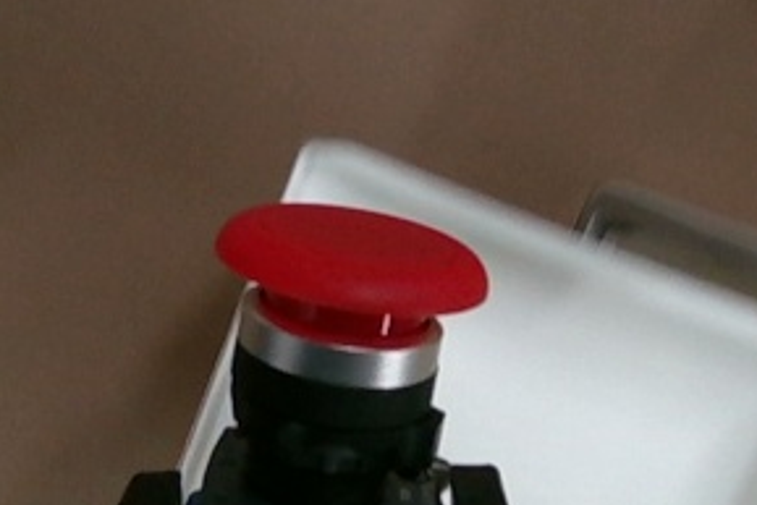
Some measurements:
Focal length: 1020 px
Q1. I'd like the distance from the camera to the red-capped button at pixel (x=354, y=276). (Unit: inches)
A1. About 5.4 inches.

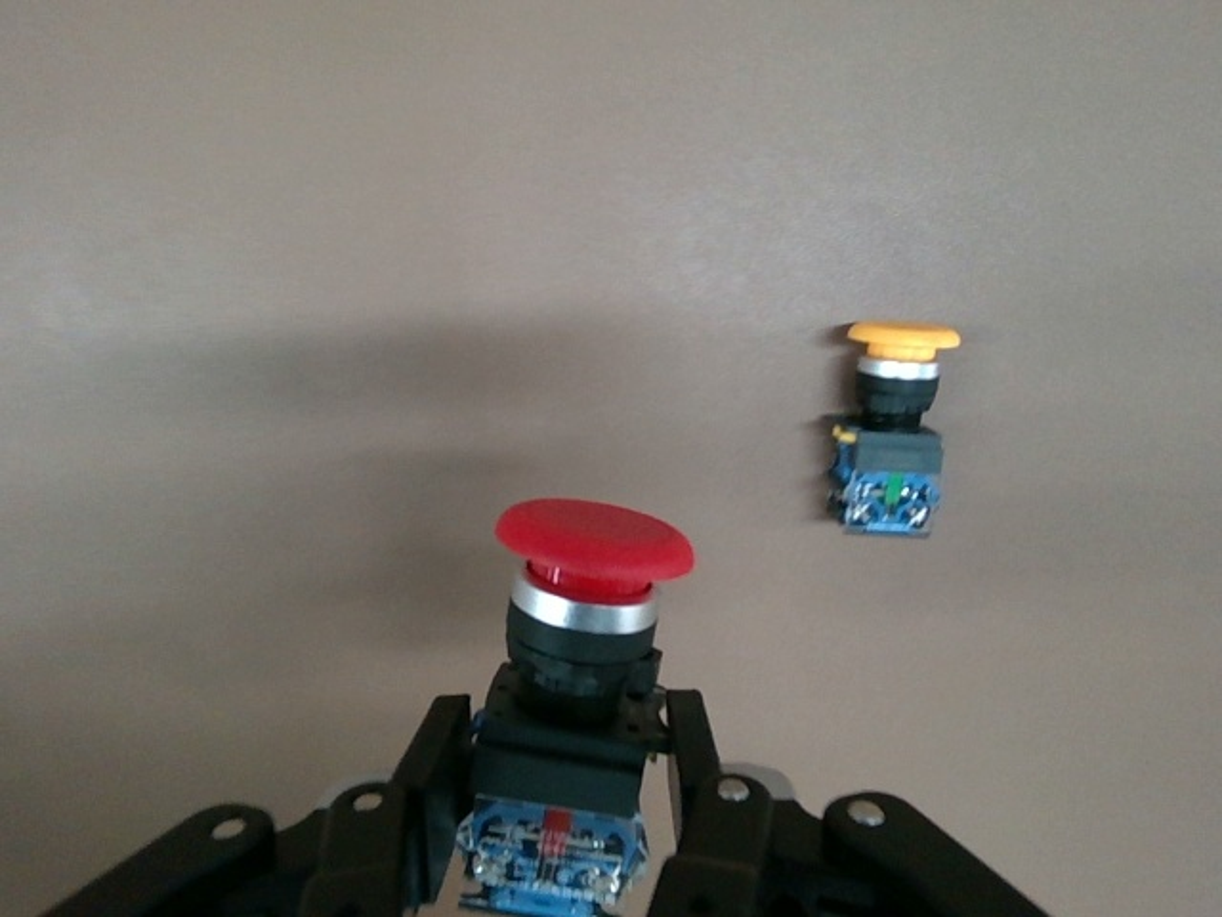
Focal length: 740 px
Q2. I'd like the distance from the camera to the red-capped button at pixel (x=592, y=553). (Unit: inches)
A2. About 5.4 inches.

